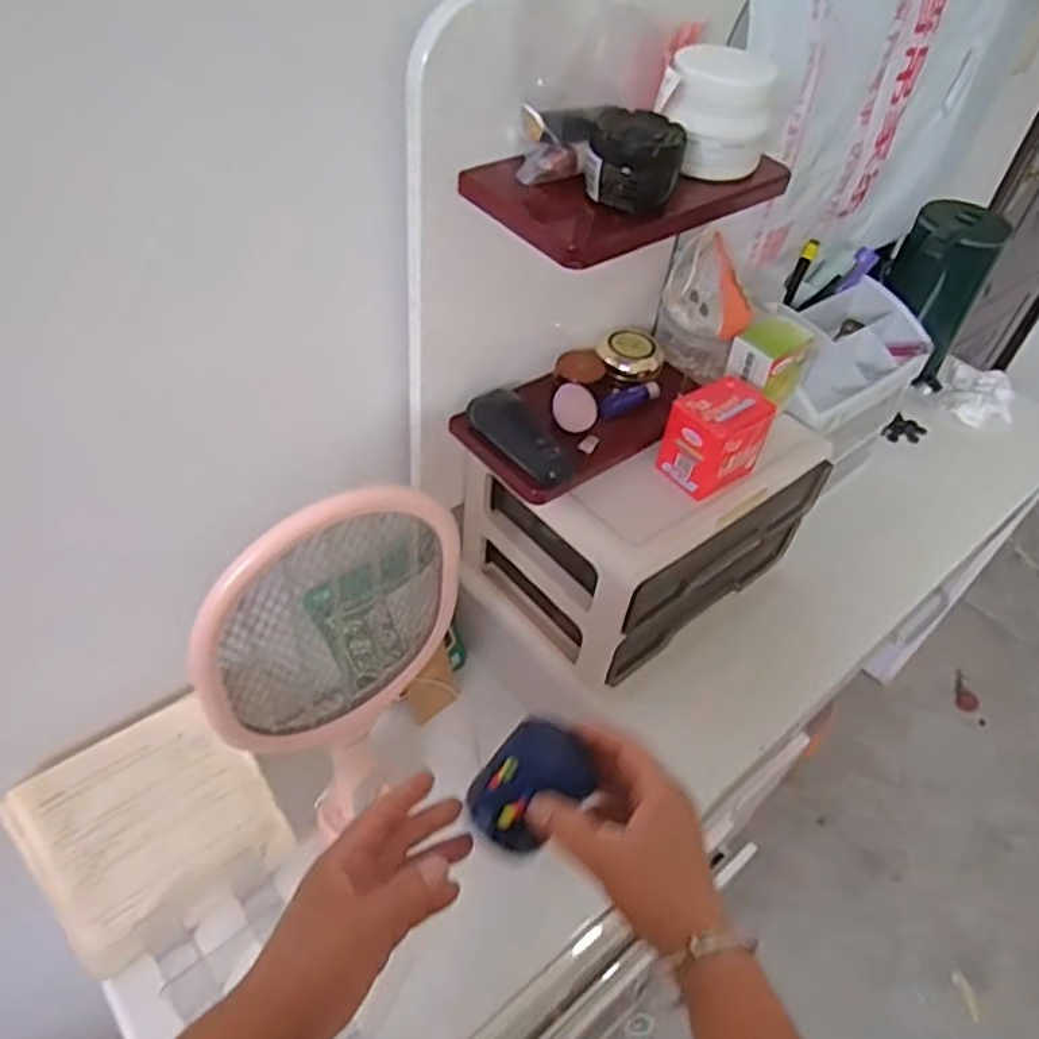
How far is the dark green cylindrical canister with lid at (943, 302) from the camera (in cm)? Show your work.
Edge pixels: (999, 214), (916, 383)
Actual size: about 29.3 cm
Apparent size = sqrt((999 - 916)^2 + (383 - 214)^2) = 188 px
Focal length: about 770 px
Depth = focal length * actual size / apparent size = 770 * 29.3 / 188 = 120.0 cm
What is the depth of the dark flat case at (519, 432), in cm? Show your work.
Edge pixels: (476, 396), (566, 480)
Actual size: about 11.4 cm
Apparent size = sqrt((566 - 476)^2 + (480 - 396)^2) = 123 px
Depth = focal length * actual size / apparent size = 770 * 11.4 / 123 = 71.4 cm
